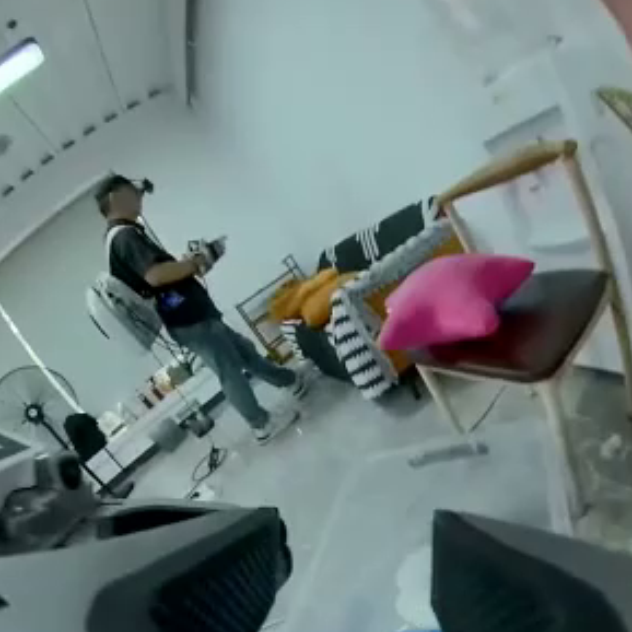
* **est. length of the pink pillow:** 0.257 meters
* **the pink pillow depth from viewpoint:** 0.562 meters
